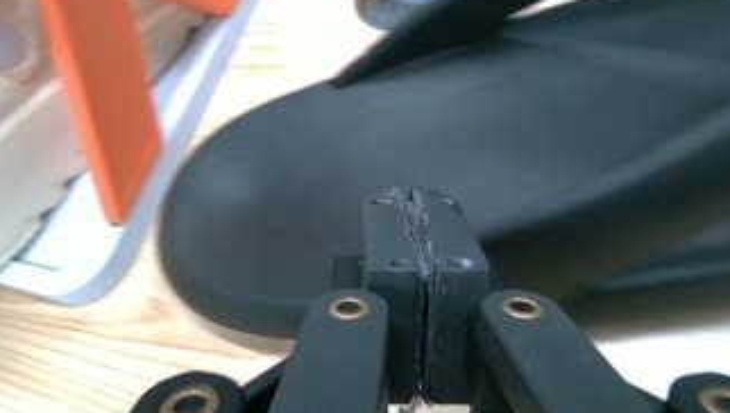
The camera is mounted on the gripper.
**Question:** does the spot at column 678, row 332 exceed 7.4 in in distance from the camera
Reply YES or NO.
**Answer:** NO.

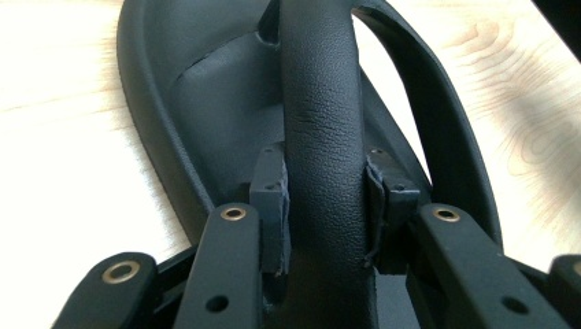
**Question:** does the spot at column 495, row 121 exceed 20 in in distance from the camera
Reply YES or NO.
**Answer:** NO.

